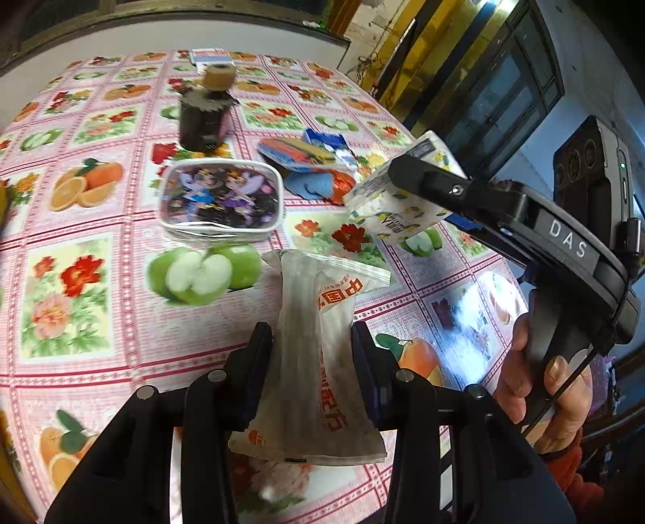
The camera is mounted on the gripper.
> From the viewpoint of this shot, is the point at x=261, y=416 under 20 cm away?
yes
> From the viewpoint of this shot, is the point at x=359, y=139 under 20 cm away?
no
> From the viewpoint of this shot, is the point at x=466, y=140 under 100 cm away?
no
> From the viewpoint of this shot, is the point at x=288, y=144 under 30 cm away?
yes
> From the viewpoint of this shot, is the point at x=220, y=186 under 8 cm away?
no
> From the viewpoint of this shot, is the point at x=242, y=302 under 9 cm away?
no
